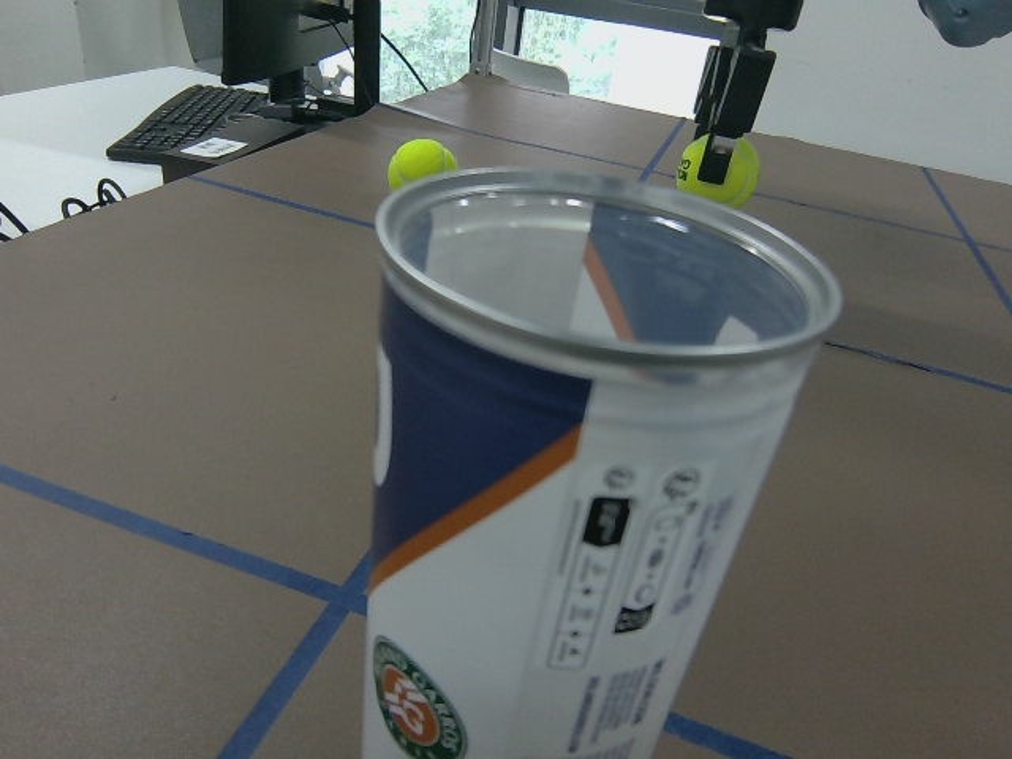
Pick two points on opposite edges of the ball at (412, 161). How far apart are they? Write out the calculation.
Actual size: about 6.2 cm
Edges: (387, 170), (447, 150)
Size in pixels = sqrt((447 - 387)^2 + (170 - 150)^2) = 63 px
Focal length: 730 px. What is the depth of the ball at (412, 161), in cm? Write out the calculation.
Depth = focal length * actual size / size in pixels = 730 * 6.2 / 63 = 71.8 cm
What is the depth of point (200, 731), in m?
0.26
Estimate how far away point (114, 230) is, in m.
0.60
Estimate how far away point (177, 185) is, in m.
0.70
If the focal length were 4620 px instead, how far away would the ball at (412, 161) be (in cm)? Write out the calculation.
Depth = focal length * actual size / size in pixels = 4620 * 6.2 / 63 = 454.7 cm
